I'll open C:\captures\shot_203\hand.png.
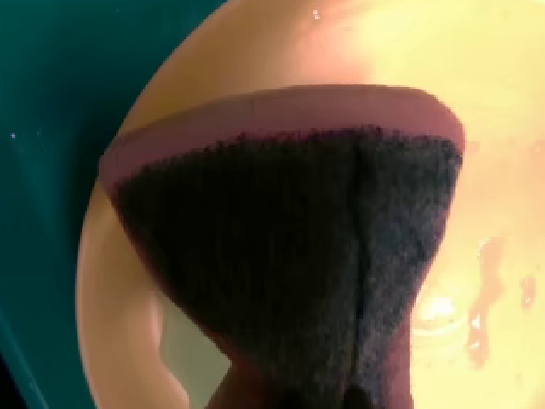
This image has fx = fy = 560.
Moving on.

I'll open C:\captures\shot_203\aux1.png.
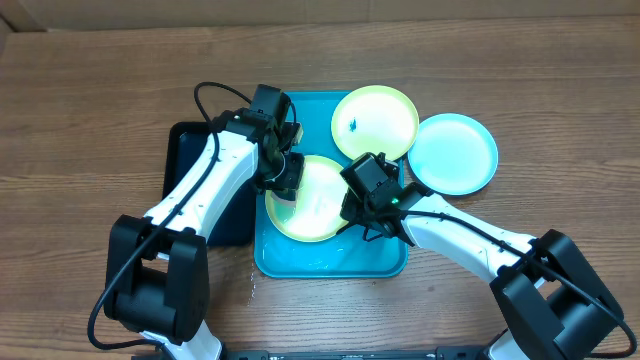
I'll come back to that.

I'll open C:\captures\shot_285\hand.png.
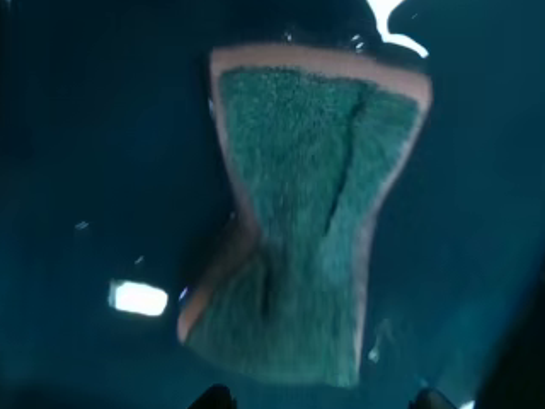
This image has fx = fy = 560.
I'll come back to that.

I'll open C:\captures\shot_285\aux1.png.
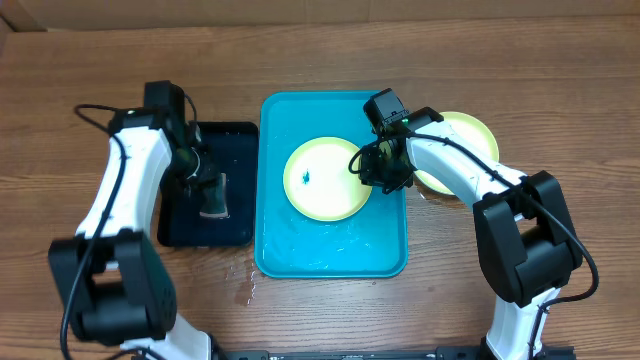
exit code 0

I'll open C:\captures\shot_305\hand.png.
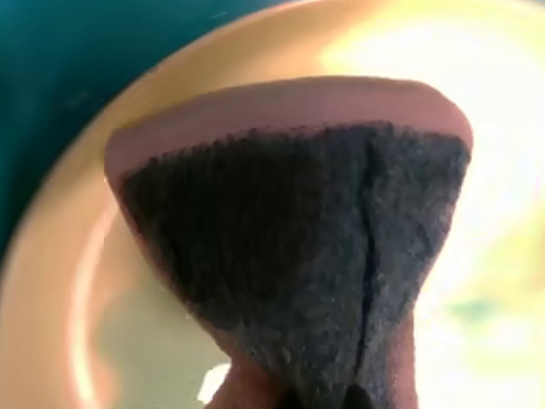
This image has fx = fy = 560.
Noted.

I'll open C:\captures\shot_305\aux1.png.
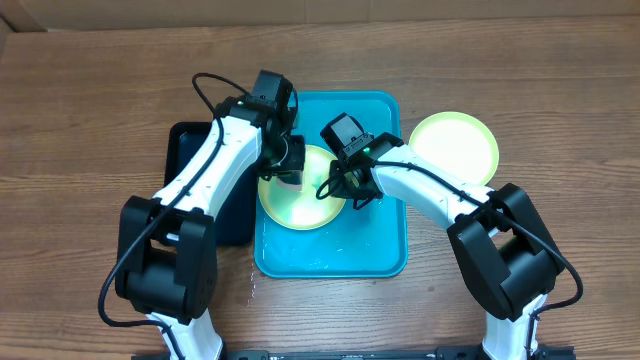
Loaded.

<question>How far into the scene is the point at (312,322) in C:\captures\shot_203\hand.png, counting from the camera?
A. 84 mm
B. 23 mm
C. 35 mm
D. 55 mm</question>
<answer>A.</answer>
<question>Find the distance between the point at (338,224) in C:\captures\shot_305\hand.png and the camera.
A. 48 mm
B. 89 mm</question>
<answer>B.</answer>
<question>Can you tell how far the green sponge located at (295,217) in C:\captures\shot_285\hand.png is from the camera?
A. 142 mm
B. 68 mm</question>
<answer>A.</answer>
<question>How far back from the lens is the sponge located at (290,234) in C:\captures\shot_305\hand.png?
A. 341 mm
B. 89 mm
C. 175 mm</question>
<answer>B.</answer>
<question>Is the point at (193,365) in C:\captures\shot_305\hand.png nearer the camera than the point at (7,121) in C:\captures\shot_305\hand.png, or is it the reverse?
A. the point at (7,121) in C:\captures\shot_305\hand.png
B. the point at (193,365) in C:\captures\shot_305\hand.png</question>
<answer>A.</answer>
